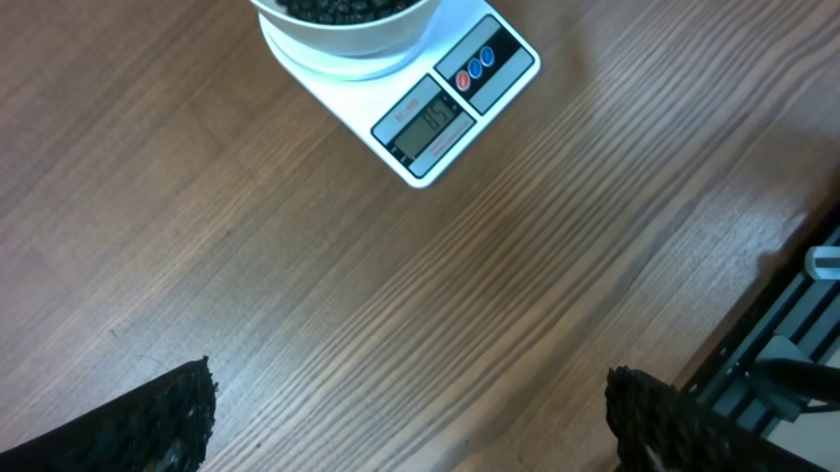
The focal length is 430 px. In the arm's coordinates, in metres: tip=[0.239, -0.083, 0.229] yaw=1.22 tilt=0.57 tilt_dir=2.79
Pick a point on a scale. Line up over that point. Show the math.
Scale: pixel (446, 112)
Spot straight below the gripper: (419, 315)
Offset right in the picture ≈ 0.020 m
Offset up in the picture ≈ 0.158 m
Picture right, in the arm's axes = (cos(yaw), sin(yaw)) = (cos(1.22), sin(1.22)) = (0.344, 0.939)
Picture up, in the arm's axes = (-sin(yaw), cos(yaw)) = (-0.939, 0.344)
Move = offset right × picture right + offset up × picture up = 0.020 × (0.344, 0.939) + 0.158 × (-0.939, 0.344) = (-0.141, 0.073) m
Goal = tip + move = (0.239, -0.083) + (-0.141, 0.073) = (0.098, -0.010) m
Length of the move = √((-0.141)² + 0.073²) = 0.159 m
Lined up before moving (within 0.02 m)? 0.159 ≥ 0.02, so no
